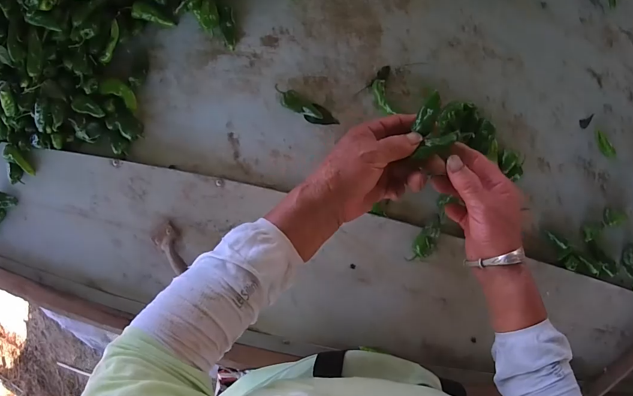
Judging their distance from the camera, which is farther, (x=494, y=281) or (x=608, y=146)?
(x=608, y=146)

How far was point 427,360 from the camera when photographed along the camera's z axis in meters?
0.469

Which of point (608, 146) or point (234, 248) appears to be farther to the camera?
point (608, 146)

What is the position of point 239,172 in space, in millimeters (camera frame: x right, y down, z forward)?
(-94, -32, 445)

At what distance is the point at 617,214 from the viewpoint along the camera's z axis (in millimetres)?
437

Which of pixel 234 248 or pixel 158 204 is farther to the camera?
pixel 158 204

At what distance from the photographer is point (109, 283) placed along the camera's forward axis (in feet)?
1.494

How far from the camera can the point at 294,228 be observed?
12.22 inches

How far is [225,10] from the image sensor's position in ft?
1.320

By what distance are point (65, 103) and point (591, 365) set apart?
95.9 centimetres

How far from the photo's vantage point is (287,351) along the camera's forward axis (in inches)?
17.92

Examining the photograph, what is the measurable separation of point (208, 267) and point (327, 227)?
11.0cm

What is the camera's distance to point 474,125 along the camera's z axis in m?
0.420

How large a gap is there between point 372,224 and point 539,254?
0.261 metres

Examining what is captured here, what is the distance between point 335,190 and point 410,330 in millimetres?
261

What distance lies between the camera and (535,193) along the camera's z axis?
0.448m

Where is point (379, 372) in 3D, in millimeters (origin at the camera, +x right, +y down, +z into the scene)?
(65, 177, 342)

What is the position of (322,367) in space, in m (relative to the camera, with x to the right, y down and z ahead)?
(0.006, 0.177, 0.357)

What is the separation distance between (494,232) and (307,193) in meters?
0.164

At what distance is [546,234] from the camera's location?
450mm

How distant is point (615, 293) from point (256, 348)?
599 millimetres
